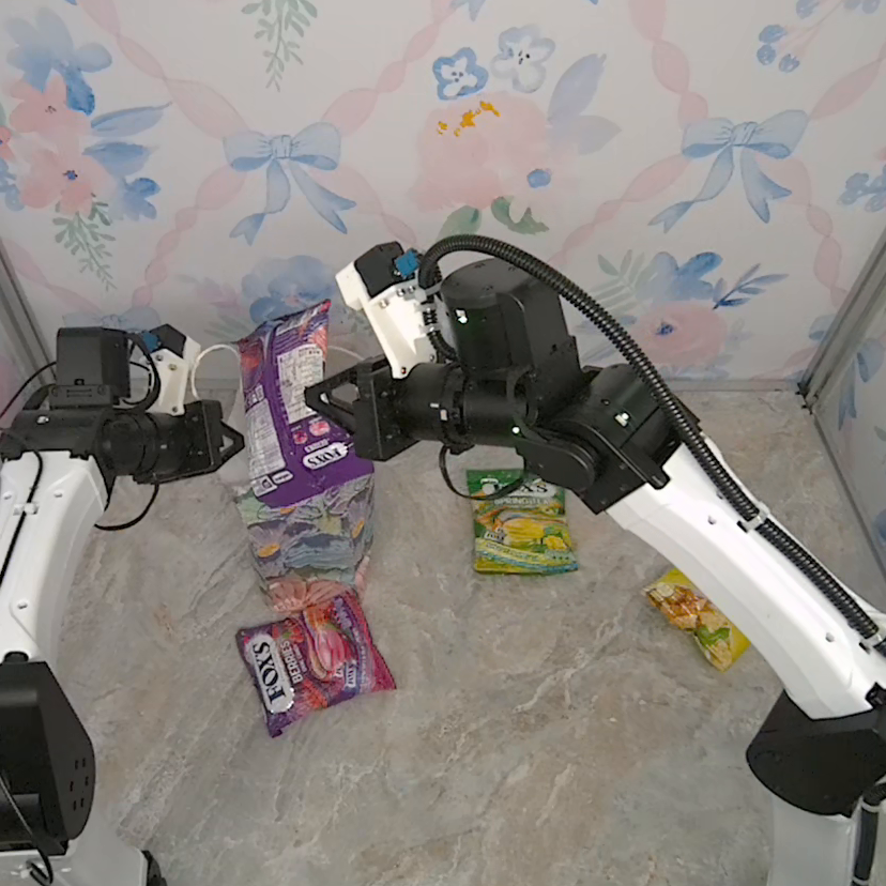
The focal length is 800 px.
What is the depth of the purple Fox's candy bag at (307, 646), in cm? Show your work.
Actual span ~ 14.2 cm
Endpoints: (249, 668), (365, 624)
Span in the image = sqrt((365 - 249)**2 + (668 - 624)**2) = 124 px
Distance = focal length * actual span / span in the image = 800 * 14.2 / 124 = 91.6 cm
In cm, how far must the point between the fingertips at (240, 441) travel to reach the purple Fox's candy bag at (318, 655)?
26.2
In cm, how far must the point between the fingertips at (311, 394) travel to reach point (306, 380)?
1.2
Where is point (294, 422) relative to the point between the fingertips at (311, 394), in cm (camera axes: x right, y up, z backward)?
-1.6, -2.2, -1.8
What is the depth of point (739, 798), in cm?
85.1
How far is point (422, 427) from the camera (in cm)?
56.9
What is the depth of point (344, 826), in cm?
83.2
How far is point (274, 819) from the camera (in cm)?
83.5
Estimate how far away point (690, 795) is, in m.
0.852
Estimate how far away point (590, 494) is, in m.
0.500
